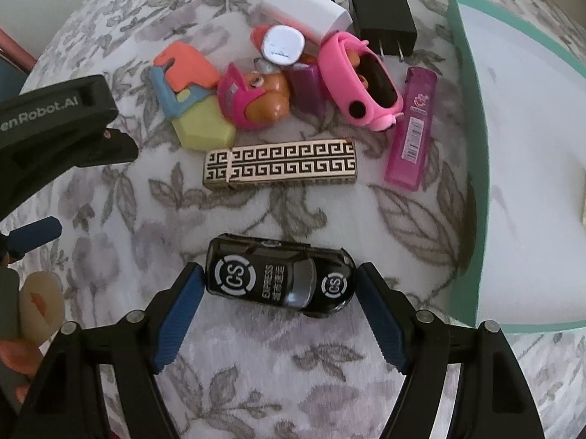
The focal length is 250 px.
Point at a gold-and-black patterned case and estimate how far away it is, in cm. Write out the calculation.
Position in the image: (279, 164)
Opposite edges: (203, 167), (356, 160)
Span in pixels = √((356 - 203)² + (167 - 160)²) = 153 px
Physical span ≈ 8.0 cm
Distance = focal length · physical span / span in pixels = 250 · 8.0 / 153 = 13.1 cm
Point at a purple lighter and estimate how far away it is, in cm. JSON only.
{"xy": [413, 130], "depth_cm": 11.8}
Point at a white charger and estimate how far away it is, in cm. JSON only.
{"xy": [306, 10], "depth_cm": 10.4}
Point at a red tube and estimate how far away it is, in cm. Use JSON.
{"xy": [279, 43], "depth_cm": 10.7}
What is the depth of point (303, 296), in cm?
10.0
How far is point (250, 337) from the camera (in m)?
0.124
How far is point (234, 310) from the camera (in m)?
0.129
